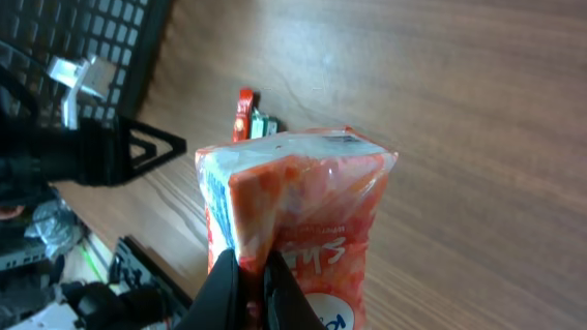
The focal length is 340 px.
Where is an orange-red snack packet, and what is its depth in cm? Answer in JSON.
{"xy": [293, 184], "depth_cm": 9.0}
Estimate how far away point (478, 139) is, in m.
0.33
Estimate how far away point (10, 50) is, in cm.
43.1
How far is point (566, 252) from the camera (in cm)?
28.7
